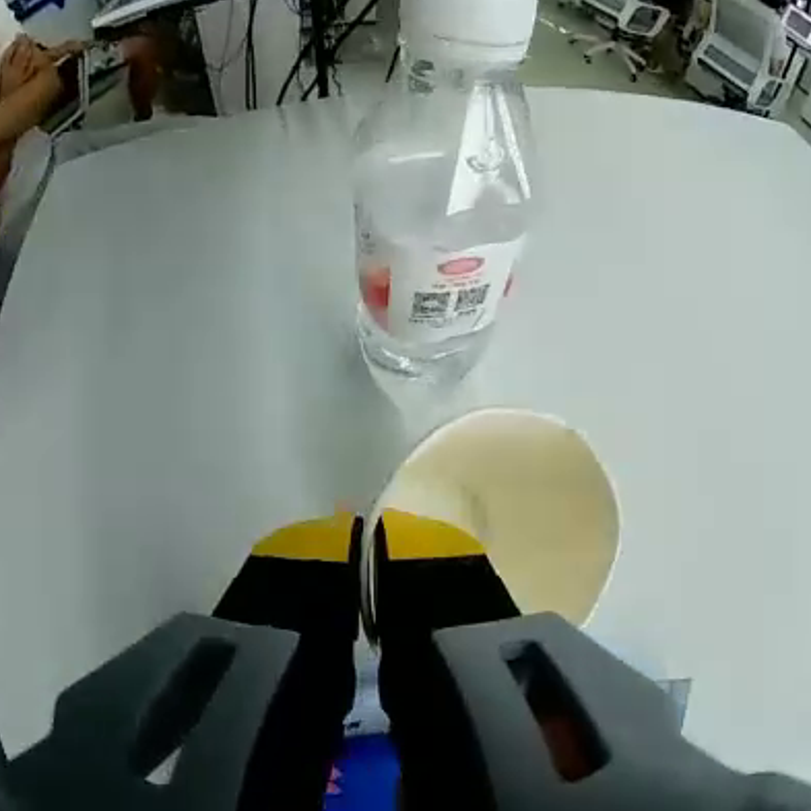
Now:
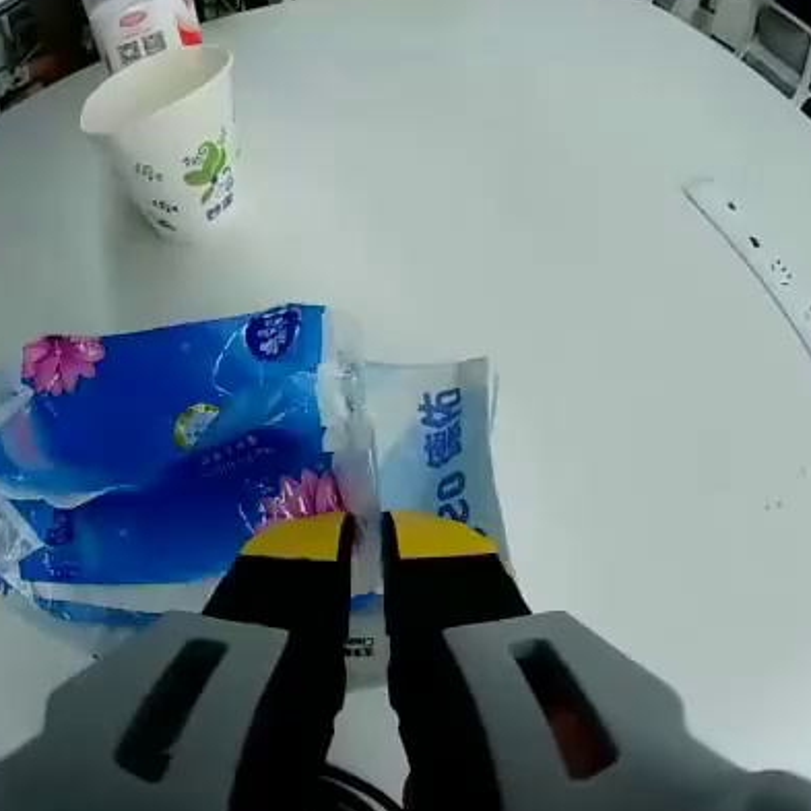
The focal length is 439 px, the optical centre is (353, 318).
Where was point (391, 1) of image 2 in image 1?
[593, 118]
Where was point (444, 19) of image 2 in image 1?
[655, 168]
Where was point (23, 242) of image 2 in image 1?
[179, 439]
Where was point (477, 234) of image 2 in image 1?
[700, 542]
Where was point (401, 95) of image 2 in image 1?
[646, 319]
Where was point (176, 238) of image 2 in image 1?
hidden
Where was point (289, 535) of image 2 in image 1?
on the gripper
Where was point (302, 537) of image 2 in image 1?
on the gripper
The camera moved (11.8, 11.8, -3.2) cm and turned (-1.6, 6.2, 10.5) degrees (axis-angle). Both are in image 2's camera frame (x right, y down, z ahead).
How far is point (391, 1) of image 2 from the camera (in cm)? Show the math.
Same point in image 1: (593, 118)
Lens distortion: too large to triangulate
Estimated depth ≈ 41.0 cm
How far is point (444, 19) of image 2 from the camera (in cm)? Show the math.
Same point in image 1: (655, 168)
Lens distortion: too large to triangulate
Estimated depth ≈ 37.3 cm
